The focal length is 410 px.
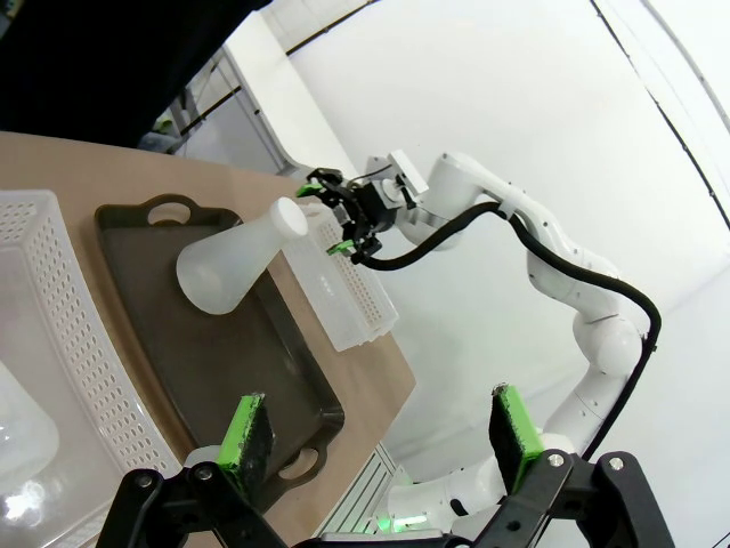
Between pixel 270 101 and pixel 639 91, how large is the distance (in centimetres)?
135.8

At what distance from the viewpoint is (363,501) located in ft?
2.635

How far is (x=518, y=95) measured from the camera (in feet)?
4.527

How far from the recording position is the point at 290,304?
0.698 meters

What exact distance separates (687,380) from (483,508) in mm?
1204

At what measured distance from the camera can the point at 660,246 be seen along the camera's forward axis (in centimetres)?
130.9

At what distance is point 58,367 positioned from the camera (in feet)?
0.974

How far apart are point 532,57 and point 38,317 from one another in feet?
5.438

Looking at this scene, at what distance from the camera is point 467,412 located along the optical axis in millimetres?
1698

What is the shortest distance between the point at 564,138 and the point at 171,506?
1.614 meters

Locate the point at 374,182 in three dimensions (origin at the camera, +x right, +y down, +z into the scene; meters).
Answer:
(0.017, -0.148, 0.619)

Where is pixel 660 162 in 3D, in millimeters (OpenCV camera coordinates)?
(1141, -448, 1253)

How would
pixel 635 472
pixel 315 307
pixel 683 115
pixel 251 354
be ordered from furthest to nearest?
pixel 683 115 > pixel 315 307 > pixel 251 354 > pixel 635 472

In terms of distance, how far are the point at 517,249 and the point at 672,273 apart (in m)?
0.662

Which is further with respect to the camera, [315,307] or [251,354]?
[315,307]

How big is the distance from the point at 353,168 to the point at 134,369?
131.2cm

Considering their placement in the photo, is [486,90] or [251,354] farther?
[486,90]

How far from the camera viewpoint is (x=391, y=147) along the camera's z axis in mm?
1560

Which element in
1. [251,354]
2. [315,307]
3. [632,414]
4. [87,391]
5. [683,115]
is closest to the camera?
[87,391]

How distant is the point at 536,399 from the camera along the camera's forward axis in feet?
5.233

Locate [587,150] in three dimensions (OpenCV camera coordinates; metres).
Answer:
(0.841, -0.485, 1.342)

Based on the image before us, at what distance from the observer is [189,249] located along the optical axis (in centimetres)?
48.8

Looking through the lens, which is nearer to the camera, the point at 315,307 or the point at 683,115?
the point at 315,307
